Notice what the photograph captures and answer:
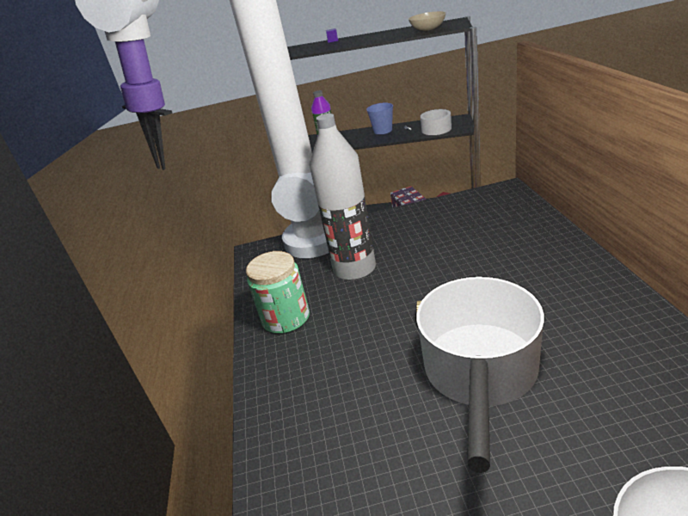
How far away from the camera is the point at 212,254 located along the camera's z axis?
7.918 ft

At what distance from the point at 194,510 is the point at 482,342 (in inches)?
37.59

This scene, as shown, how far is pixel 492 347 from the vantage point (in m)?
0.779

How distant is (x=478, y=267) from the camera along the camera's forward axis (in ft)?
3.140

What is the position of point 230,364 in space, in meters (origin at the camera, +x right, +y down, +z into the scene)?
(-0.389, 0.366, 1.756)

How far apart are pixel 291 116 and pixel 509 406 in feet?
2.037

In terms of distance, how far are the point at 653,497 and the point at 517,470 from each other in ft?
0.457

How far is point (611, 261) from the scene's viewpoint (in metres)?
0.907

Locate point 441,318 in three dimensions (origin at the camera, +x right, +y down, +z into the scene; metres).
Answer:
(0.154, 0.095, 0.803)

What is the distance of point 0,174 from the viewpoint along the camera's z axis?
3.118ft

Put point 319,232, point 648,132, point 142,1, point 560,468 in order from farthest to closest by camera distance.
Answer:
point 319,232, point 142,1, point 648,132, point 560,468

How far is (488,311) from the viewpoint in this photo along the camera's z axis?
0.805 metres

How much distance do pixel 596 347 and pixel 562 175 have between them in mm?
408

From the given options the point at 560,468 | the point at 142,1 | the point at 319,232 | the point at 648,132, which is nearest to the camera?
the point at 560,468

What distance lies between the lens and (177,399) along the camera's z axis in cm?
166.0

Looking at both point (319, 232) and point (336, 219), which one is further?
point (319, 232)

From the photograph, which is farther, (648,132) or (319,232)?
(319,232)

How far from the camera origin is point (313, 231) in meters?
1.079

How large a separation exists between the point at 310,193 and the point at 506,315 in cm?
44.0

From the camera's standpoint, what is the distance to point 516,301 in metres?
0.760

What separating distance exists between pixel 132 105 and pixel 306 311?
1.698 feet

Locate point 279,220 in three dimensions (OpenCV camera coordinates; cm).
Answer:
(-32.4, -18.9, 258.0)

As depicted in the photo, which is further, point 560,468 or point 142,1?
point 142,1
